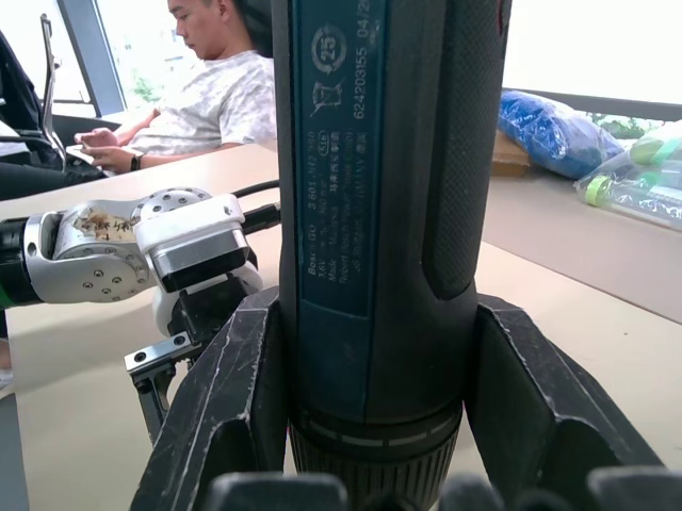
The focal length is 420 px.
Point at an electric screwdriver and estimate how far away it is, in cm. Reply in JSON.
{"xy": [387, 116], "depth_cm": 5.8}
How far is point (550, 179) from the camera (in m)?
0.593
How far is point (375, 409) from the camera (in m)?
0.073
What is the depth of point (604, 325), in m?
0.303
